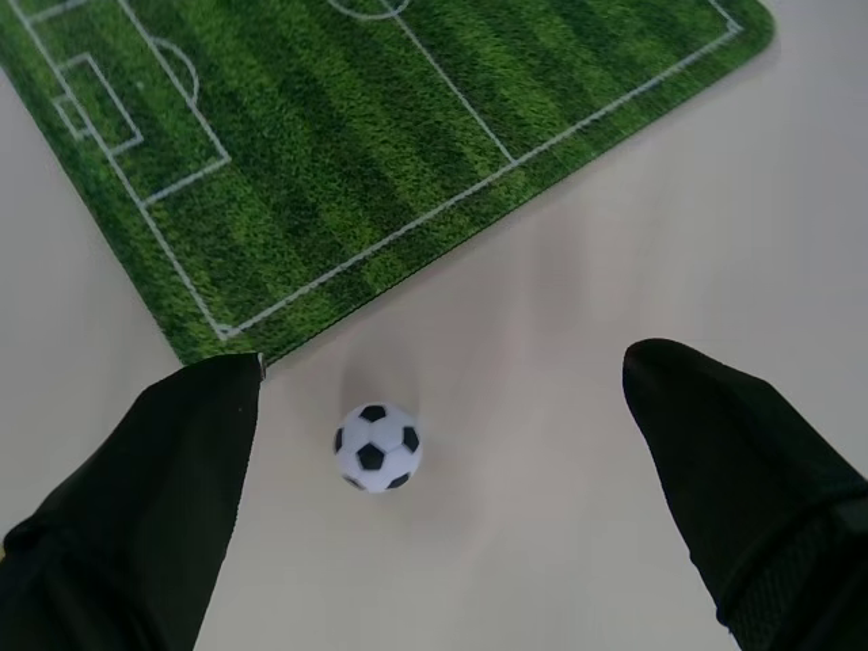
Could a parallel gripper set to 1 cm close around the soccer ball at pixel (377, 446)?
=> No.
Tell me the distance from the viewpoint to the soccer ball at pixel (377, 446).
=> ~127 mm.
